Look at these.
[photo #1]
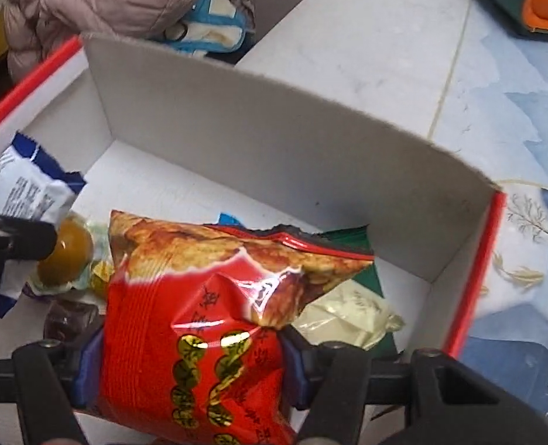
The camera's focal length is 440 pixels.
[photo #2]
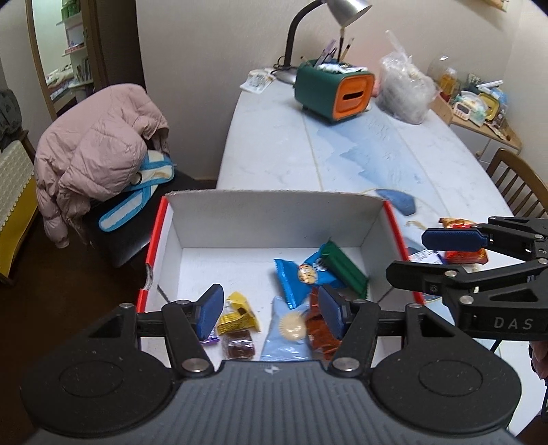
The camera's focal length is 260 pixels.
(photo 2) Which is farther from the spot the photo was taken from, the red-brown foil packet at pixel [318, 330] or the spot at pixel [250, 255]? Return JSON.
{"value": "spot at pixel [250, 255]"}
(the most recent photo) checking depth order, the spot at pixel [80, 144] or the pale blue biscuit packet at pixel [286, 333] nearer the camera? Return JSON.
{"value": "pale blue biscuit packet at pixel [286, 333]"}
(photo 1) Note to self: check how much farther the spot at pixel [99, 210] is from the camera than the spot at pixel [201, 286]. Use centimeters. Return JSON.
{"value_cm": 19.5}
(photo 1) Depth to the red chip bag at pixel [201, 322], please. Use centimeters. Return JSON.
{"value_cm": 10.4}
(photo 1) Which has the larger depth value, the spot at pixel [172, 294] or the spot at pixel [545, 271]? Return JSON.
{"value": "spot at pixel [545, 271]"}
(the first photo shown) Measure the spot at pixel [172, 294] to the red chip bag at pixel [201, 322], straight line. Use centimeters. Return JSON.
{"value_cm": 1.1}
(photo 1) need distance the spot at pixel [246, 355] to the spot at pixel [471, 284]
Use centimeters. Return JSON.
{"value_cm": 11.0}
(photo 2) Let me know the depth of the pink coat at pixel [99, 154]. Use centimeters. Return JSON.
{"value_cm": 63.6}
